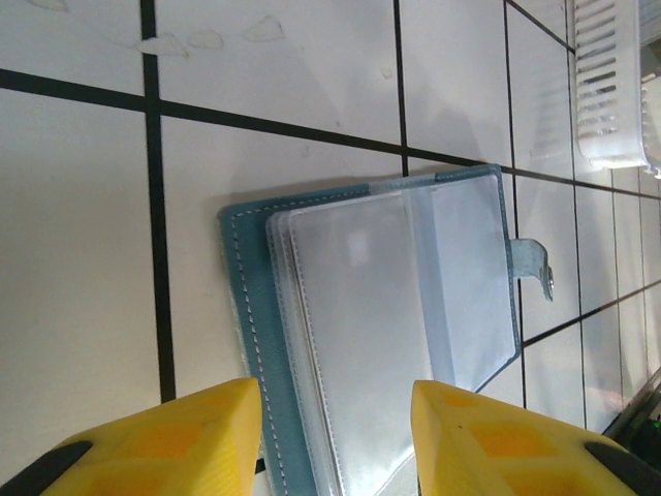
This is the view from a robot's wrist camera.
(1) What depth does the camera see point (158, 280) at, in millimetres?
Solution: 101 mm from the camera.
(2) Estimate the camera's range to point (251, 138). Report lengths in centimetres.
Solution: Roughly 11.9 cm.
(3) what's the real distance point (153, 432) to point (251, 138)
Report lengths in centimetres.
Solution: approx 8.1 cm
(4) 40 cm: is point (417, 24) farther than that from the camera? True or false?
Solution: False.
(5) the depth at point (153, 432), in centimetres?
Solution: Looks like 7.0 cm.
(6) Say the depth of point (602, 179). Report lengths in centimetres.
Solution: 34.5 cm.
